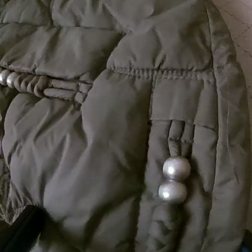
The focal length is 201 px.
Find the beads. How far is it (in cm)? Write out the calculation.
Position in the image: (173, 180)
Opposite edges: (171, 202), (178, 156)
Apparent size = √((178 - 171)² + (202 - 156)²) = 47 px
Actual size ≈ 1.8 cm
Depth = focal length × actual size / apparent size = 201 × 1.8 / 47 = 7.7 cm
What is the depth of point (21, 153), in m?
0.095
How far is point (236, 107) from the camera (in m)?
0.079
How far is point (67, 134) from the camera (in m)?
0.090
